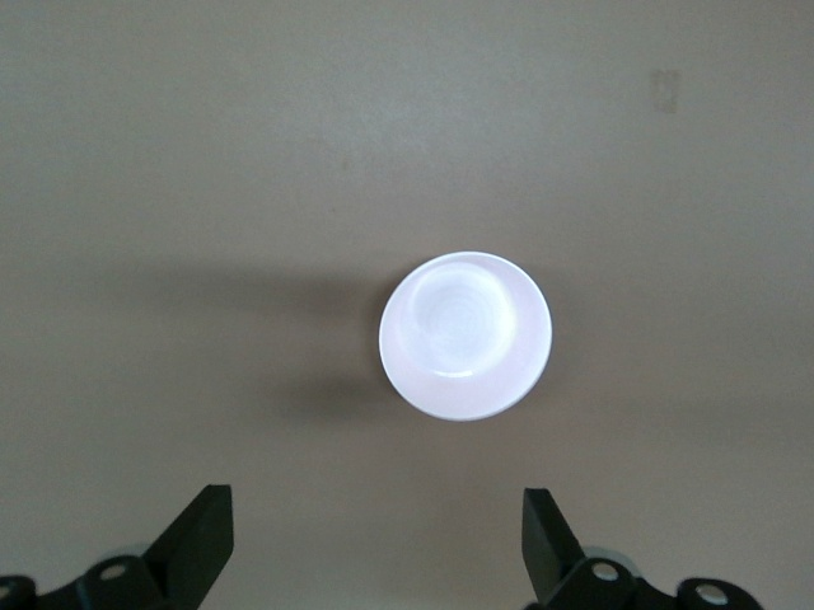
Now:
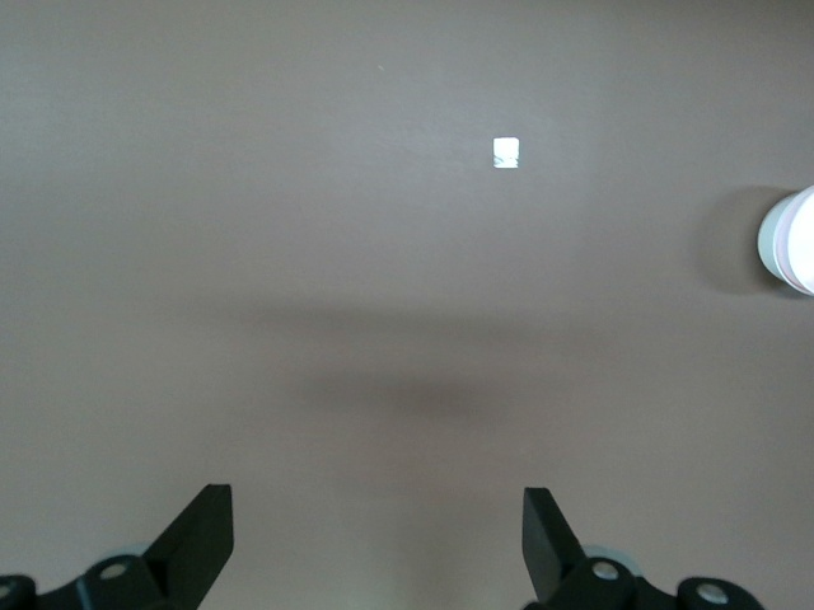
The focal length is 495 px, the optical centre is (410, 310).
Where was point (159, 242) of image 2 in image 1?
[112, 222]
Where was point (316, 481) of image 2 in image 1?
[356, 573]
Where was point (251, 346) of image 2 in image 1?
[264, 386]
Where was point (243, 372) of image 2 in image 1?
[251, 425]
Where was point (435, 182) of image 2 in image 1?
[561, 138]
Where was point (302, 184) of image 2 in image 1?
[354, 134]
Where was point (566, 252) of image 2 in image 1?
[735, 247]
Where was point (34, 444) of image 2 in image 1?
out of view
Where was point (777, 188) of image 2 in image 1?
out of view
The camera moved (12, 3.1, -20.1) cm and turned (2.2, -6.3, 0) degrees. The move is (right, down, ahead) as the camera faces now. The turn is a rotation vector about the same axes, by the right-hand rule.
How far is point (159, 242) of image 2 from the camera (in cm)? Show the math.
In image 1: (112, 222)
Lens distortion: small
Without the rotation = (112, 222) rotated by (-2.2, 6.3, 0) degrees = (183, 246)
Shift in x = 183 - 159 = 24 px
Pixels from centre = 183 - 410 = -227 px
Depth = (focal length · move right - pixels from centre · move ahead) / shift = (495 · 12 - (-227) · (-20.1)) / 24 = (5940 - 4562.7) / 24 = 1377.3 / 24 = 57.4 cm
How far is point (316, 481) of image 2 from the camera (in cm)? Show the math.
In image 1: (356, 573)
Lens distortion: small
Without the rotation = (356, 573) rotated by (-2.2, 6.3, 0) degrees = (410, 596)
Shift in y = 596 - 481 = 115 px
Pixels from centre = 596 - 310 = 286 px
Depth = (focal length · move down - pixels from centre · move ahead) / shift = (495 · 3.1 - 286 · (-20.1)) / 115 = (1534.5 - (-5748.6)) / 115 = 7283.1 / 115 = 63.3 cm
